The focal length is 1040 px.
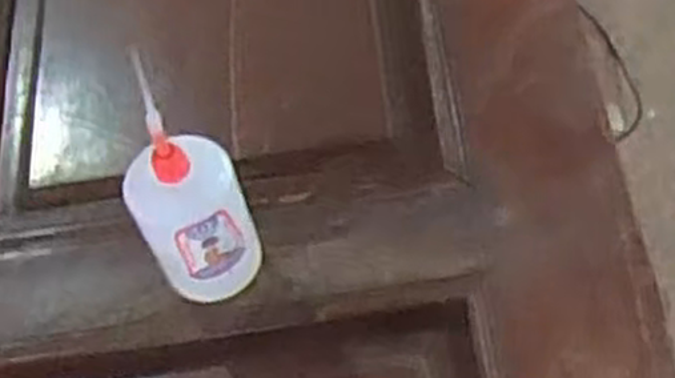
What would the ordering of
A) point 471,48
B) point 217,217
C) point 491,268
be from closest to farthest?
point 217,217 → point 491,268 → point 471,48

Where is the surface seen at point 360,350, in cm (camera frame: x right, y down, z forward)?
(1.2, 8.7, 55.3)

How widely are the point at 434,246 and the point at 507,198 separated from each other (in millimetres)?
52

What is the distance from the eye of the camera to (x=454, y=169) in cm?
60.4

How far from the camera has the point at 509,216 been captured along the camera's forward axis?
0.584 metres

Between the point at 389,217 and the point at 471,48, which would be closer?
the point at 389,217

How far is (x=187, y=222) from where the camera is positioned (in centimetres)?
50.9

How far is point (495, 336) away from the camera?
54.4 cm

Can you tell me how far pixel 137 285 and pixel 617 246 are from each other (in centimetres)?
26.6

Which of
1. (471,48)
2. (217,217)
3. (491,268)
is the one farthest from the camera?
(471,48)

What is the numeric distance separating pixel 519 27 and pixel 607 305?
8.00 inches

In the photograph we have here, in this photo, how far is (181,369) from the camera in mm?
569

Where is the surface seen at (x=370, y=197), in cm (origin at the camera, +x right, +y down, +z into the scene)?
(1.9, 0.5, 60.1)

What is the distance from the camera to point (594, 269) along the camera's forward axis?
0.556 meters

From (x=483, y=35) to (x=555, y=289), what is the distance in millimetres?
185

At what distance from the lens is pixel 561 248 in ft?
1.861

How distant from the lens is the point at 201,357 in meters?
0.567

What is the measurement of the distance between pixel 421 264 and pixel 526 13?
0.633 feet

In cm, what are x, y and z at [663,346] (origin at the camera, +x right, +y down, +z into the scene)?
(16.9, 8.2, 52.8)

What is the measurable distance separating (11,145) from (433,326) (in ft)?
1.002

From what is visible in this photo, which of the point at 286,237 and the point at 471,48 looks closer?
the point at 286,237

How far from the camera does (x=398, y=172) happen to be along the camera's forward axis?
0.610m

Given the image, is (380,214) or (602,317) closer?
(602,317)
